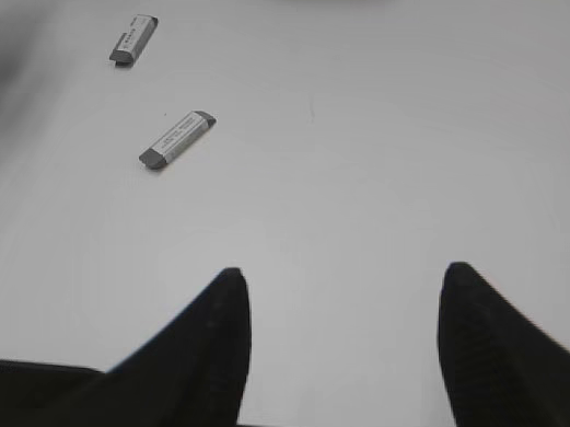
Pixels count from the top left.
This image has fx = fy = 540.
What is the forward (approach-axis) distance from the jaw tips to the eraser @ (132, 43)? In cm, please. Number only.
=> 38
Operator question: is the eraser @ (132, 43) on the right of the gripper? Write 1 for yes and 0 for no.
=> 0
